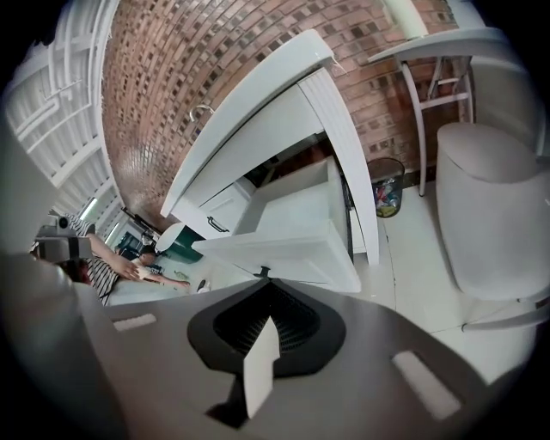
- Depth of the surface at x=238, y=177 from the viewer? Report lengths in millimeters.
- I'd estimate 360 mm.
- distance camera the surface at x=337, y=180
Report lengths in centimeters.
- I'd say 23.5 cm.
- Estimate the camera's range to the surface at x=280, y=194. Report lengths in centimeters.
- Depth: 41.8 cm.
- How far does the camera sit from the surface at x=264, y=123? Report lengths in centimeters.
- Looks like 22.8 cm.
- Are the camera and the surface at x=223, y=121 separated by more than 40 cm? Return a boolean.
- false
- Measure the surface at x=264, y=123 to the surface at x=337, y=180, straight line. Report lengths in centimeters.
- They're about 18.3 cm apart.
